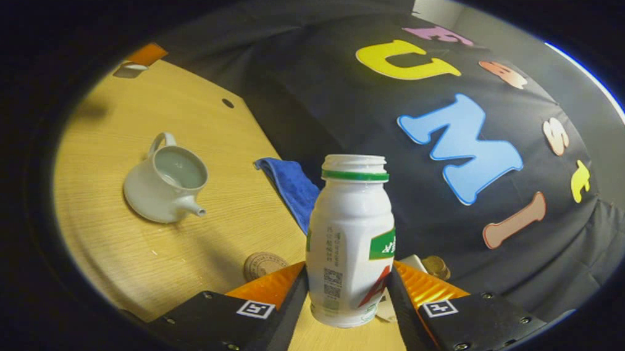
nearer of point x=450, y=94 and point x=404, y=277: point x=404, y=277
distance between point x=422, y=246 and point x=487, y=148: 370 millimetres
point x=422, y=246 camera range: 440 millimetres
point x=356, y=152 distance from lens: 522 millimetres
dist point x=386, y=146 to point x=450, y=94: 279 millimetres
